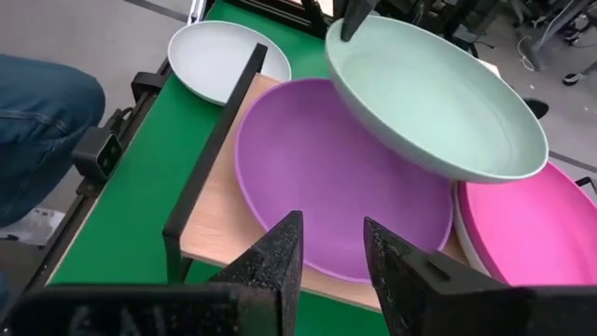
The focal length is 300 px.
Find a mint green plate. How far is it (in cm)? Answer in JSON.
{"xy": [438, 107], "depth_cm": 27.2}
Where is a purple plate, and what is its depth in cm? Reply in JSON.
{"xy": [318, 168], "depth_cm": 27.6}
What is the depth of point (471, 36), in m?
2.659
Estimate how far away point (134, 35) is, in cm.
165.9
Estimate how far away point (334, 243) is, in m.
0.241
